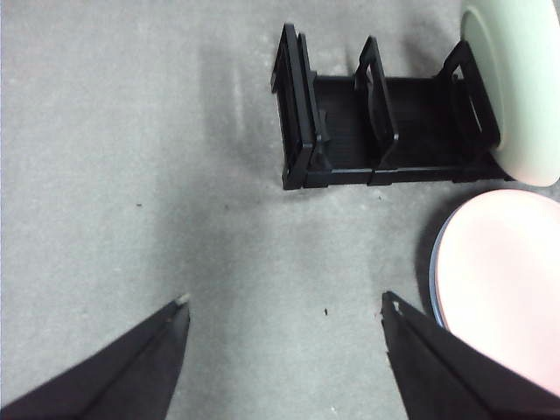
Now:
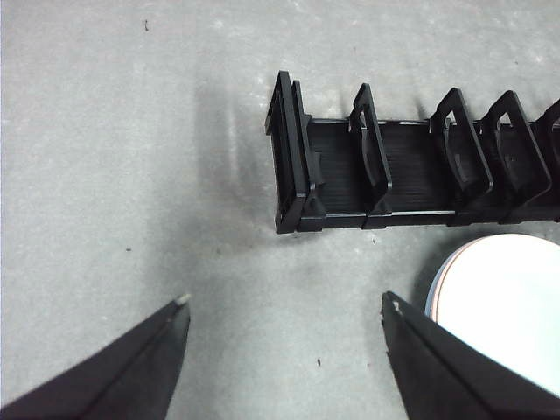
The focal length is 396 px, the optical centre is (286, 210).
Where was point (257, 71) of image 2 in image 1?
[262, 29]
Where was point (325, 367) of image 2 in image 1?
[332, 316]
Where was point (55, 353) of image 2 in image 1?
[71, 302]
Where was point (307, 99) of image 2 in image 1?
[313, 58]
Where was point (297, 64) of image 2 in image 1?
[302, 22]
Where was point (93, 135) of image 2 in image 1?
[100, 93]
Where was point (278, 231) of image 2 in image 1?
[285, 187]
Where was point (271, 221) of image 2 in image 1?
[278, 178]
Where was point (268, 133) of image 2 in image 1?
[273, 91]
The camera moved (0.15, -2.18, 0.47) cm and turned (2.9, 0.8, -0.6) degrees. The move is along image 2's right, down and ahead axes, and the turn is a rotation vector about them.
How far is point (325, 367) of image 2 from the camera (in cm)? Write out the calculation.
Same point in image 1: (332, 316)
Lens distortion: small
Corrected for the turn = (332, 316) rotated by (-2.9, -0.8, 0.6) degrees = (326, 338)
Disparity in y = 338 - 367 = -29 px
Pixels from centre = 338 - 210 = 128 px
Depth = (focal length × move down - pixels from centre × move ahead) / disparity = (396 × (-2.18) - 128 × 0.47) / (-29) = (-863.28 - 60.16) / (-29) = -923.44 / (-29) = 31.8 cm
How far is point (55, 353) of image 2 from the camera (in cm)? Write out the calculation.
Same point in image 1: (71, 302)
Lens distortion: small
Corrected for the turn = (71, 302) rotated by (-2.9, -0.8, 0.6) degrees = (60, 322)
Disparity in y = 322 - 353 = -31 px
Pixels from centre = 322 - 210 = 112 px
Depth = (focal length × move down - pixels from centre × move ahead) / disparity = (396 × (-2.18) - 112 × 0.47) / (-31) = (-863.28 - 52.64) / (-31) = -915.92 / (-31) = 29.5 cm
